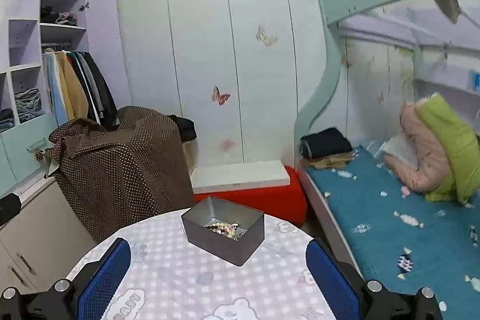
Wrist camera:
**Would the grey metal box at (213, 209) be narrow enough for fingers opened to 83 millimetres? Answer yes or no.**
no

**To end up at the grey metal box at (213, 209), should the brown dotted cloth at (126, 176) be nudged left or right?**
right

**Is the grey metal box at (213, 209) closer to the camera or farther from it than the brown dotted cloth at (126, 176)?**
closer

